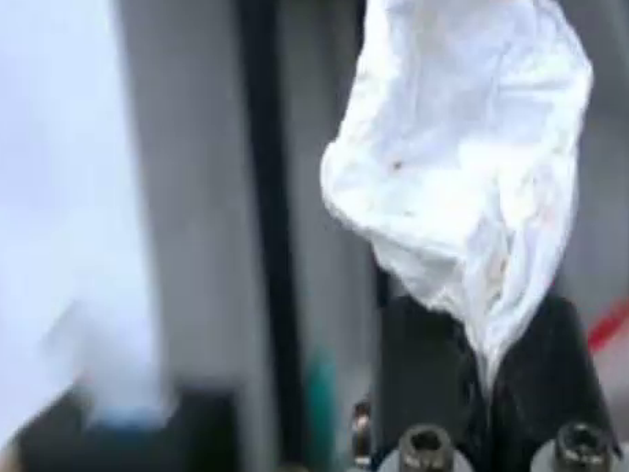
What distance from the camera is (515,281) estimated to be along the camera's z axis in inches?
4.39

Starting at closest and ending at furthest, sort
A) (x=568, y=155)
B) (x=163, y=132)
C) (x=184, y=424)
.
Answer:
(x=568, y=155) < (x=184, y=424) < (x=163, y=132)

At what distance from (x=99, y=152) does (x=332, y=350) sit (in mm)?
478

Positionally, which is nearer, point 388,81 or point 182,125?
point 388,81

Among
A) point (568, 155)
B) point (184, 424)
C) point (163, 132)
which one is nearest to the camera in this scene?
point (568, 155)

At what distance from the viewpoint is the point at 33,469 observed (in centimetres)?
69.9

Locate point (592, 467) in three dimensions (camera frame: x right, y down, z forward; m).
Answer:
(0.037, 0.023, 0.084)

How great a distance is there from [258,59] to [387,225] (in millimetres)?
712

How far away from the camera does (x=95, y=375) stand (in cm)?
71.6

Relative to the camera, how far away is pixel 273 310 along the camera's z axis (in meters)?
0.868

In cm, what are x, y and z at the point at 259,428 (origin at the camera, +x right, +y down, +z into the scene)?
(-7.1, 19.6, 90.8)

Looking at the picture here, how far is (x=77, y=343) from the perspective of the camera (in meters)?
0.714

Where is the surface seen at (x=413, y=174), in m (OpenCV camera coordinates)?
(0.018, -0.008, 0.121)

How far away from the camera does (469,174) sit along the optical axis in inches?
4.68

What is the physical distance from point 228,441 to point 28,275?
0.975 feet

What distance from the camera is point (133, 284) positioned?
0.781 meters

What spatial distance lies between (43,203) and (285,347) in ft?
1.015

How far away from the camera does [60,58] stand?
2.507ft

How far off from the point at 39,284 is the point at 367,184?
781mm

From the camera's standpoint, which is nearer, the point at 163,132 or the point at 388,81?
the point at 388,81

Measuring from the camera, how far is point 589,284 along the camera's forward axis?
2.932 m

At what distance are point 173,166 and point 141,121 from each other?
0.062 metres
